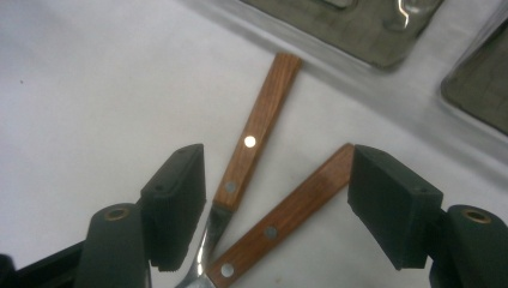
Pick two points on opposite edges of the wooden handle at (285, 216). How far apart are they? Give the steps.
Actual size: about 1.4 cm
Opposite edges: (276, 206), (295, 227)
Size in the image = sqrt((295 - 276)^2 + (227 - 206)^2) = 28 px
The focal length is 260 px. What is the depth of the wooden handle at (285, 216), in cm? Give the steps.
Distance = focal length * actual size / size in the image = 260 * 1.4 / 28 = 13.0 cm
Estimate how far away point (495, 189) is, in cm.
12.9
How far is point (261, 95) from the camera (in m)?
0.151
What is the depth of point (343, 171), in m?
0.132
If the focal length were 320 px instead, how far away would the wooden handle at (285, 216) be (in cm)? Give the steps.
Distance = focal length * actual size / size in the image = 320 * 1.4 / 28 = 16.0 cm
